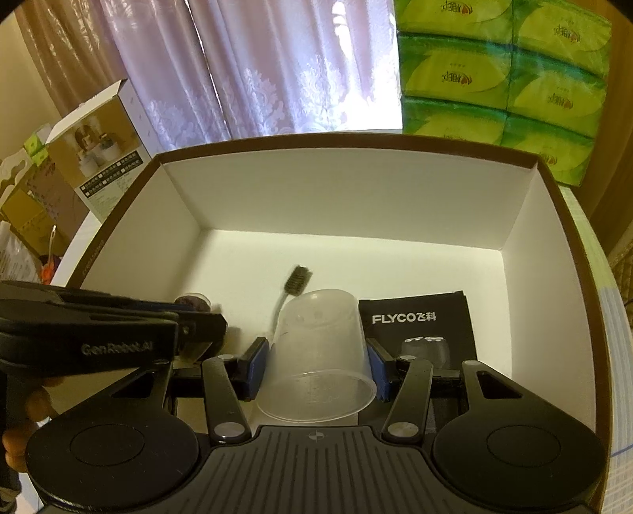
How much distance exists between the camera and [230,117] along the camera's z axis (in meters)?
1.166

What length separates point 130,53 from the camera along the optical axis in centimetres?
84.5

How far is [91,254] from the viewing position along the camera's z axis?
190 mm

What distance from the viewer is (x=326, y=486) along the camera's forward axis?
42mm

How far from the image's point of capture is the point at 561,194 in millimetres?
141

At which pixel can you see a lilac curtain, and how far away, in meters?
[237,67], 0.989 meters

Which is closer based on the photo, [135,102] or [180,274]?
[180,274]

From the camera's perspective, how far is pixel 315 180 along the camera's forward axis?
0.791 ft

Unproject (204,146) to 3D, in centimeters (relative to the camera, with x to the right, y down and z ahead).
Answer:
(-10.0, -11.5, 23.6)

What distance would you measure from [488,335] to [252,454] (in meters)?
0.228

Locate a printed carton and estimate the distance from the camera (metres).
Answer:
[99,158], 0.310 metres

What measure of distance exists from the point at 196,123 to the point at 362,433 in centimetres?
148.6

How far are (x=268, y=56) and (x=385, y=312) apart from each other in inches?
48.56

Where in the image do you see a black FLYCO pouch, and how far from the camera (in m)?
[419,320], 0.187 m

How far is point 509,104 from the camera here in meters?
0.243

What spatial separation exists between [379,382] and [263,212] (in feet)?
0.738

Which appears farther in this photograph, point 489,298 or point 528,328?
point 489,298

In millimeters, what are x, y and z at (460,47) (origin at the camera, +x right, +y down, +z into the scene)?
(155, -243, 219)

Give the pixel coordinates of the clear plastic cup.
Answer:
(317,348)

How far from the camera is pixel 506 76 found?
21.9 centimetres

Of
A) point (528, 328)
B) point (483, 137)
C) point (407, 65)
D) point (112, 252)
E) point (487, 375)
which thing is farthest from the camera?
point (483, 137)
